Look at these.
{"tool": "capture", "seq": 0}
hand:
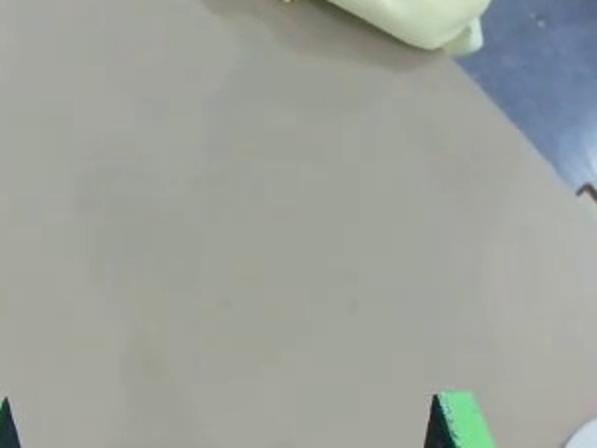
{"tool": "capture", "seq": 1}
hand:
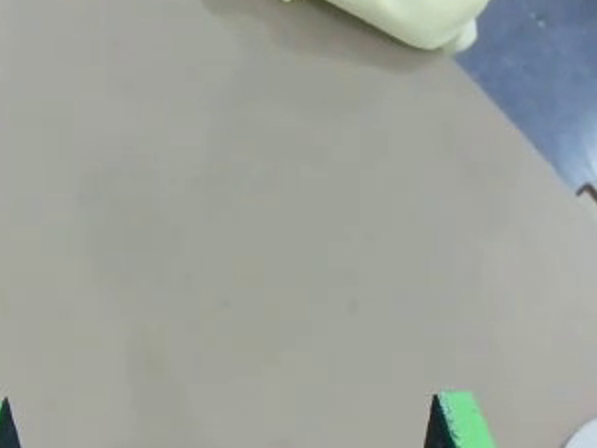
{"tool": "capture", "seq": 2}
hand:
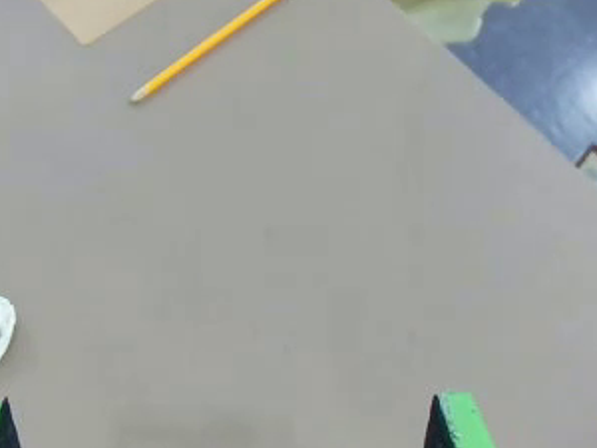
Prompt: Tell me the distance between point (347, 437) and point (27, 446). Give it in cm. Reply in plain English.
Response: Roughly 21.4 cm.

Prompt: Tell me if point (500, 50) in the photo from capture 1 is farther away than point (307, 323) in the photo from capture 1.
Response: yes

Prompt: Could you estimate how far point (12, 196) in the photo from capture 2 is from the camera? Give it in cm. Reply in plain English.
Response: Around 49.7 cm.

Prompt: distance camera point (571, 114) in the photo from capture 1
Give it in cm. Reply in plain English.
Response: Its depth is about 175.3 cm.

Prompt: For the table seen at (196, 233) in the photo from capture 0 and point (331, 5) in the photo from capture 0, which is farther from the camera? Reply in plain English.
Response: The more distant is point (331, 5) in the photo from capture 0.

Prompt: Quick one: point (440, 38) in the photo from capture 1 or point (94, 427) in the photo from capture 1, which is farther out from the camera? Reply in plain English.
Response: That's point (440, 38) in the photo from capture 1.

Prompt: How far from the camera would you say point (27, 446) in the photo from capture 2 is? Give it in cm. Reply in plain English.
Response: It's about 43.8 cm away.

